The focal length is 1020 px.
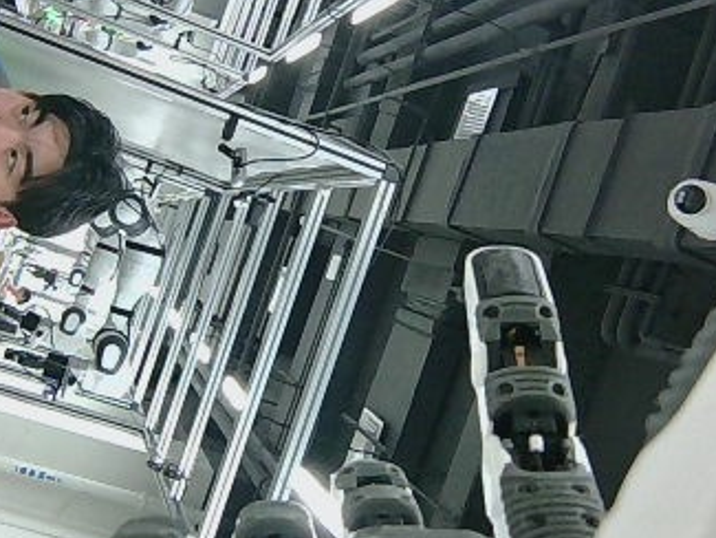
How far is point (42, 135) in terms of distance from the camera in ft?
4.019

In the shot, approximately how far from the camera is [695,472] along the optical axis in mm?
134

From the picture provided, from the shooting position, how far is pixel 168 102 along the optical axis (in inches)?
90.14

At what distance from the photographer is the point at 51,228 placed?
4.245 feet

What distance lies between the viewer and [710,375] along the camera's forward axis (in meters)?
0.156
